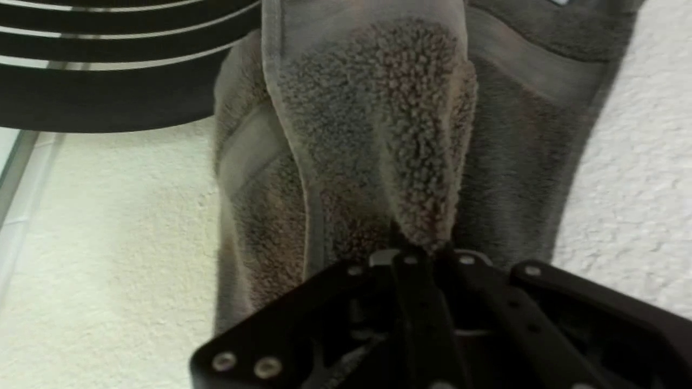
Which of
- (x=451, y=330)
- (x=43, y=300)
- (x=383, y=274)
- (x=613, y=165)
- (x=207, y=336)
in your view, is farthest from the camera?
(x=43, y=300)

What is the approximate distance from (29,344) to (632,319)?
0.509 meters

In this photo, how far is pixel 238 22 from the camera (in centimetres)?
34.1

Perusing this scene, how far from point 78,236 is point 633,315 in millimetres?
496

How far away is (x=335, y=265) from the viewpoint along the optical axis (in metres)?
0.123

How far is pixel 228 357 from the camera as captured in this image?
8.5 cm

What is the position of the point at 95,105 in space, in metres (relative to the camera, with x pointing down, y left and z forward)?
(-0.078, 0.215, 0.338)

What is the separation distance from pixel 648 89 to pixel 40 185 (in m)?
0.630

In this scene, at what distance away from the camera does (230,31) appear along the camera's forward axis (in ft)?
1.119

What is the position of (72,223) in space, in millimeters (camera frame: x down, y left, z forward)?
(31, 308, 445)

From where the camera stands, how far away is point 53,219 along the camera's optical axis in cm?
46.1

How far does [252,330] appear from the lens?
0.094m

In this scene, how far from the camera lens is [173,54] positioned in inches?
13.81

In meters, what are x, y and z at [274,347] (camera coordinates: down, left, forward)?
(0.034, 0.016, 0.089)

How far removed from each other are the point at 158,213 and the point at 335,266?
0.339 meters

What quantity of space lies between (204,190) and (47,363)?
0.731ft

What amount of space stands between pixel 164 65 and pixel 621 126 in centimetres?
35.6

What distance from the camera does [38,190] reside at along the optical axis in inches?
19.38

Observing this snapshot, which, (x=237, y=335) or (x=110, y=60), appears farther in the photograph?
(x=110, y=60)

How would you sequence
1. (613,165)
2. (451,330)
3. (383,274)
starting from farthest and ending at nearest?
(613,165) > (383,274) > (451,330)

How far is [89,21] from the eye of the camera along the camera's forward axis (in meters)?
0.360

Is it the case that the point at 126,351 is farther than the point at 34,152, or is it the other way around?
the point at 34,152

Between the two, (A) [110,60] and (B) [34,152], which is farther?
(B) [34,152]
